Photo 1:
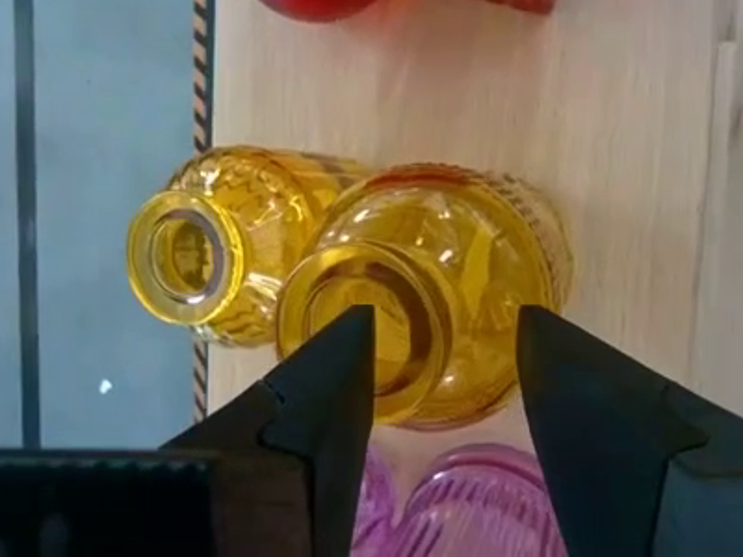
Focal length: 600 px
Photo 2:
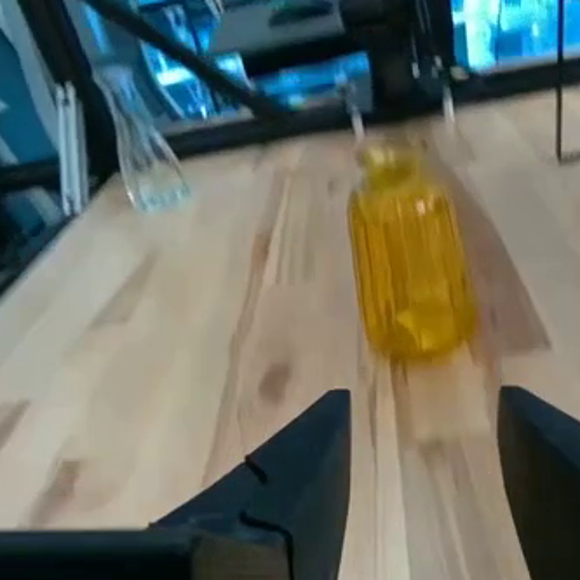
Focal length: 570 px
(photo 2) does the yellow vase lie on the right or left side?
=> Right.
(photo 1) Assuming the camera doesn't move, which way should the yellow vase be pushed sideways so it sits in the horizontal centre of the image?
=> Right.
